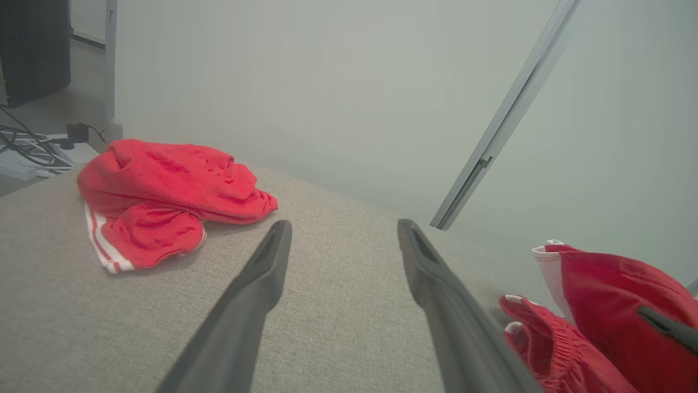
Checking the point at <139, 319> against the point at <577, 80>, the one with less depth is the point at <139, 319>.
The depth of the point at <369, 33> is 620 millimeters.
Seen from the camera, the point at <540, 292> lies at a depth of 419 millimeters.
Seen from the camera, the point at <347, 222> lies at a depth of 395 millimeters.
